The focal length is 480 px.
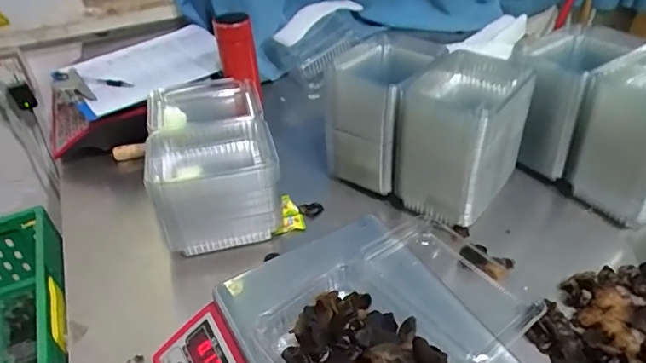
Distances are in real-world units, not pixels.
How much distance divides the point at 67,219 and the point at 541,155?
80.1 centimetres

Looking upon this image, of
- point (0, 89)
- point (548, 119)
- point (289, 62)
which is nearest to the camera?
point (548, 119)

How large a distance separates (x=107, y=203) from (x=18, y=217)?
0.133 m

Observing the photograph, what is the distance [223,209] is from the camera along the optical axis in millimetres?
655

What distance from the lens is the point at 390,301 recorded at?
1.728 feet

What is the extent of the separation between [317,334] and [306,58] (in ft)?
2.439

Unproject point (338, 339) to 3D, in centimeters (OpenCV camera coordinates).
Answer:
(1.4, 14.5, 44.0)

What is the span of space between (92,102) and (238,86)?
259 mm

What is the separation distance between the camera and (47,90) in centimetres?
93.9

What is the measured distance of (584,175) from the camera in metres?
0.759

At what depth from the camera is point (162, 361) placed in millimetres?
537

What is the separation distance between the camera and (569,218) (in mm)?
793

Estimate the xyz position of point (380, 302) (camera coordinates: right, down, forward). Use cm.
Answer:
(6.3, 13.2, 52.5)

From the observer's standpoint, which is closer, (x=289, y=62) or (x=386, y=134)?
(x=386, y=134)

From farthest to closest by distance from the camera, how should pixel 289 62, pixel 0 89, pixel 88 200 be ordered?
pixel 289 62, pixel 0 89, pixel 88 200

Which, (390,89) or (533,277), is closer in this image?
(390,89)

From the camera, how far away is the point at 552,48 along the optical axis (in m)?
0.812

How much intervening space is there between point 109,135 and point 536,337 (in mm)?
734

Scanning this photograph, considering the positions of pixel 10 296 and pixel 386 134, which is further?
pixel 10 296

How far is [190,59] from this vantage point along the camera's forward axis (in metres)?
0.945

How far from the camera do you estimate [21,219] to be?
77.7cm

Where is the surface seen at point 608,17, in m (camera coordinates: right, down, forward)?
(1.002, -0.577, 1.691)

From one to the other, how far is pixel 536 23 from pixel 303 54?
87.9cm
